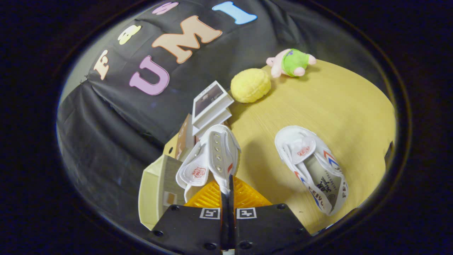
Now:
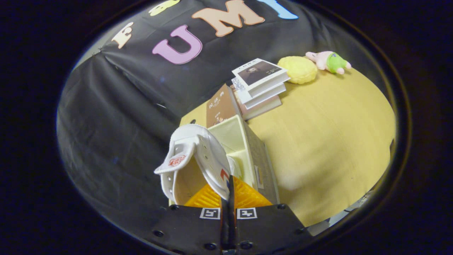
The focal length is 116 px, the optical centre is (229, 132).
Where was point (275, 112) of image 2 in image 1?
hidden
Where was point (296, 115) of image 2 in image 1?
[241, 141]
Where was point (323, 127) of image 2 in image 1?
[266, 152]
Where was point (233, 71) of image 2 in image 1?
[194, 100]
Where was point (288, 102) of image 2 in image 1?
[237, 127]
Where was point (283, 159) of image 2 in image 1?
hidden
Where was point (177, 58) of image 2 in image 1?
[151, 90]
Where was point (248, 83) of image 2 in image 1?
[195, 115]
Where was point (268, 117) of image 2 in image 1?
hidden
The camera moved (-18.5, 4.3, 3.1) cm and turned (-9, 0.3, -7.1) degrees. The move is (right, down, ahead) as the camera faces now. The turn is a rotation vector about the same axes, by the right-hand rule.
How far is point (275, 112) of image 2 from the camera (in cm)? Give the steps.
Match in image 1: hidden, so can't triangulate
Estimated depth: about 39.0 cm
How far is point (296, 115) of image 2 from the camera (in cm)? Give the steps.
Match in image 1: (241, 141)
Lens distortion: too large to triangulate
Estimated depth: about 33.3 cm
